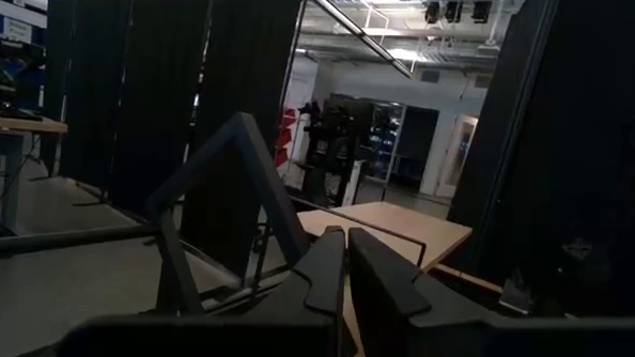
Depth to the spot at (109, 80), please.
Close to 2.65 m.
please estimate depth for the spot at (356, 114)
It's 3.41 m away.
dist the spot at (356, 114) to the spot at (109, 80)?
About 2.14 m, straight-line.
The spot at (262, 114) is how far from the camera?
It's 1.90 m away.
